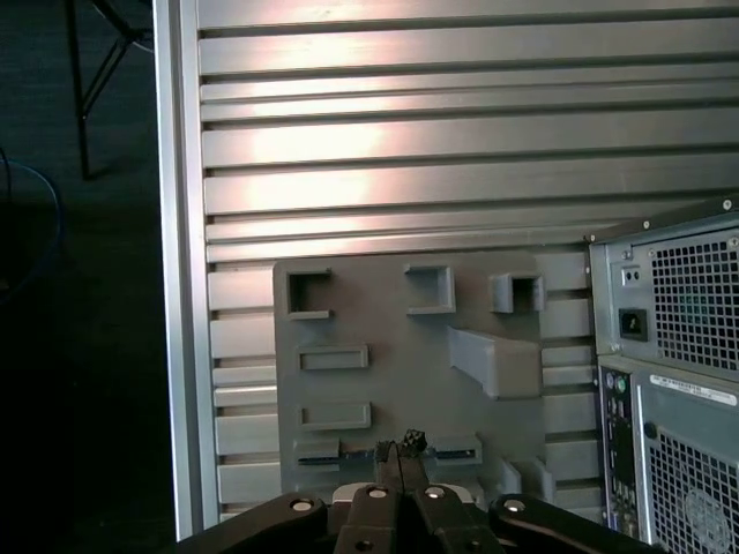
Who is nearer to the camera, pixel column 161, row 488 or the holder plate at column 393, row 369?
The holder plate at column 393, row 369.
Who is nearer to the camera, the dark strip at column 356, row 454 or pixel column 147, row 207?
The dark strip at column 356, row 454.
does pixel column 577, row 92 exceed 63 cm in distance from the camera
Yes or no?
No.
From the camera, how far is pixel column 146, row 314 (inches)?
46.8 in.
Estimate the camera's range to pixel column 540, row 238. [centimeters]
38.6 cm.
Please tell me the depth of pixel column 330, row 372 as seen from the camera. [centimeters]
37.1 cm.
